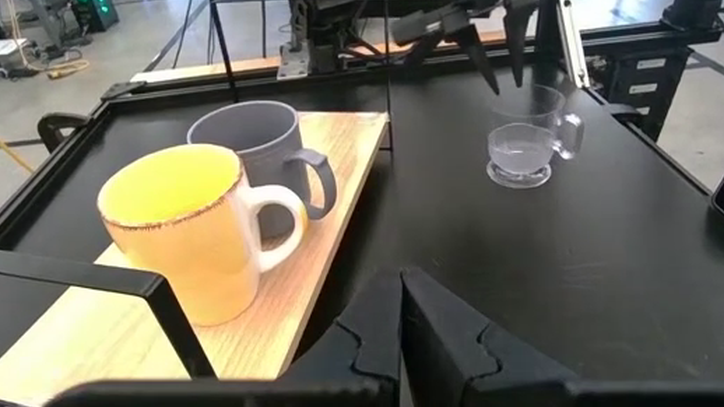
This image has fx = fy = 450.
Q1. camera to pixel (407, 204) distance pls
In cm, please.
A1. Looks like 47 cm.

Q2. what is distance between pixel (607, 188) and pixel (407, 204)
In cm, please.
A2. It's about 20 cm.

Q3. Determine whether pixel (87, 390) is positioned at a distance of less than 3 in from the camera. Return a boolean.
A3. true

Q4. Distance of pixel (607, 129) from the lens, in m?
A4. Maybe 0.55 m.

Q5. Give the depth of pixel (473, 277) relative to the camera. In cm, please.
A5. I'd say 38 cm.

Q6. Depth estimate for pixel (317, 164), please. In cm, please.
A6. Its depth is about 32 cm.

